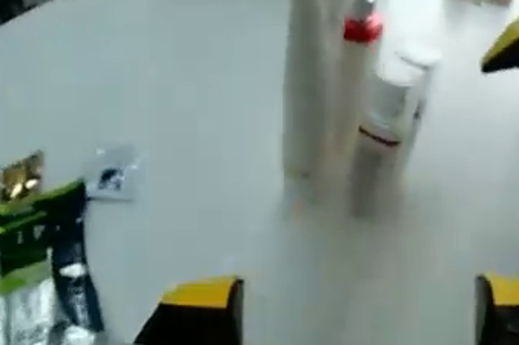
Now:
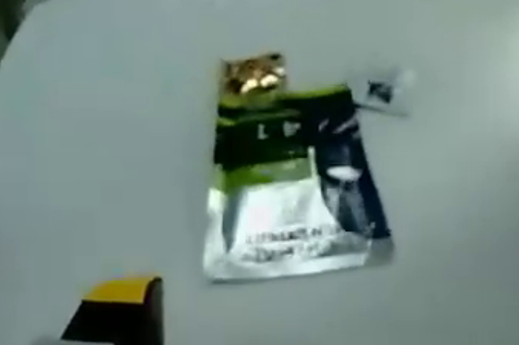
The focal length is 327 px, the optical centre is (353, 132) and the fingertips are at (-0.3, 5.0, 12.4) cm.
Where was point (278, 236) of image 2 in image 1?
[33, 333]
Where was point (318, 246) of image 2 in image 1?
[57, 340]
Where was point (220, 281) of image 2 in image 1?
out of view
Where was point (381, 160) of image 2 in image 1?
[105, 252]
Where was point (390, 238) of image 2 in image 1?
[104, 330]
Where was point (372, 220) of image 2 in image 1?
[90, 314]
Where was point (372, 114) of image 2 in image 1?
[101, 205]
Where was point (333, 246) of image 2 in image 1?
[67, 340]
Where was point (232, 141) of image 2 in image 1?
[2, 248]
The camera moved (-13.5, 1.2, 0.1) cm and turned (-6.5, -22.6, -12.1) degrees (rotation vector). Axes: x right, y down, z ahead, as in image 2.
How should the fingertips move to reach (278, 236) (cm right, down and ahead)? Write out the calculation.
Match in image 1: (33, 333)
Lens distortion: too large to triangulate
Estimated depth ≈ 19.5 cm
Right of the camera ≈ -4.7 cm
Down from the camera ≈ 6.6 cm
Offset = (right, down, depth) - fingertips = (-4.7, 6.6, 19.5) - (-0.3, 5.0, 12.4) = (-4.4, 1.6, 7.1) cm
Would closing now pinch that exact spot? no
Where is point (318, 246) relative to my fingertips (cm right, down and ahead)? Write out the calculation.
Match in image 1: (57, 340)
Lens distortion: too large to triangulate
Estimated depth ≈ 19.3 cm
Right of the camera ≈ -2.1 cm
Down from the camera ≈ 7.0 cm
Offset = (right, down, depth) - fingertips = (-2.1, 7.0, 19.3) - (-0.3, 5.0, 12.4) = (-1.8, 2.0, 6.9) cm
Would closing now pinch that exact spot? no
